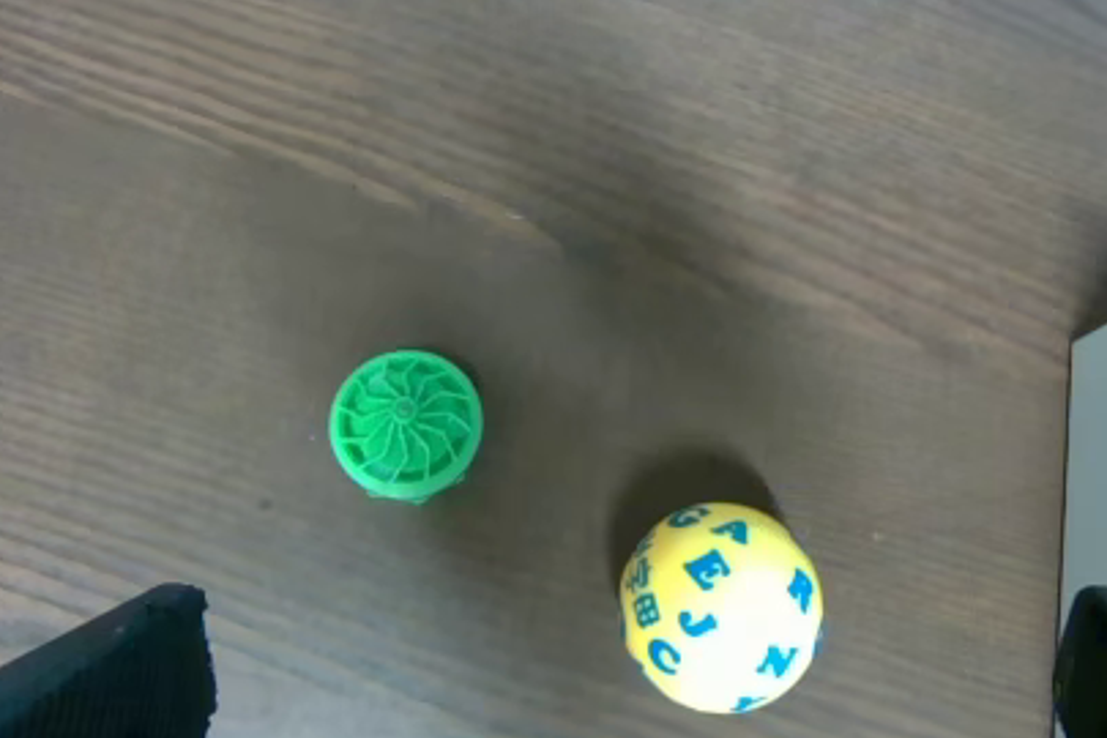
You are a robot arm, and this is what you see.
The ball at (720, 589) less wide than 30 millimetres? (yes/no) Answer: no
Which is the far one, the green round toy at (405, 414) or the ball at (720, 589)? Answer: the green round toy
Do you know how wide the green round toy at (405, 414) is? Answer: around 5.1 centimetres
